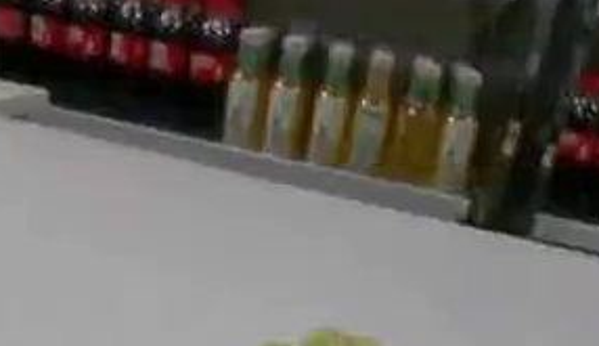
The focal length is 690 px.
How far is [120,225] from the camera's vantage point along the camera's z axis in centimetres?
45.0

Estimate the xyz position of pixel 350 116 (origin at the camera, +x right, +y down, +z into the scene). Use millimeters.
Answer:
(86, -92, 1186)

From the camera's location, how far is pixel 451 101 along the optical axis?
3.879ft

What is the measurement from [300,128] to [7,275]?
0.876 metres

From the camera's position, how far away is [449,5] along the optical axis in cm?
142.1

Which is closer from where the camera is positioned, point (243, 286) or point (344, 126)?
point (243, 286)

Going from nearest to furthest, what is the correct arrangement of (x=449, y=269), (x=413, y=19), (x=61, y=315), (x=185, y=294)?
(x=61, y=315), (x=185, y=294), (x=449, y=269), (x=413, y=19)

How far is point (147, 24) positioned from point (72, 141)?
0.569 m

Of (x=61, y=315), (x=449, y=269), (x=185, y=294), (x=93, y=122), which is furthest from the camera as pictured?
(x=93, y=122)

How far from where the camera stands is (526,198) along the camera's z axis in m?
1.062

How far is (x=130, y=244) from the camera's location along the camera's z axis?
1.371 feet

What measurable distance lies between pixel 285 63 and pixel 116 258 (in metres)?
0.828

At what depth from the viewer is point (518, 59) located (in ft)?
3.539

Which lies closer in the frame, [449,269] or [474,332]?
[474,332]

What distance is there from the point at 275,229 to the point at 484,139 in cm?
70.7

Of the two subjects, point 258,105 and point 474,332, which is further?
point 258,105

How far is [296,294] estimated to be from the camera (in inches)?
15.63

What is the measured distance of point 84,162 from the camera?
23.28 inches

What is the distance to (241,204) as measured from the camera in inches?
22.47

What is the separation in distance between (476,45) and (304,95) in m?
0.449

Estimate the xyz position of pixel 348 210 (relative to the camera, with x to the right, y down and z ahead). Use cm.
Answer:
(4.4, 3.5, 62.8)

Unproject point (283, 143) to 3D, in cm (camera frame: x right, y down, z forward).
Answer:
(-2.7, -4.7, 118.6)

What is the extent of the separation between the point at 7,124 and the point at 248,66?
55.9 centimetres
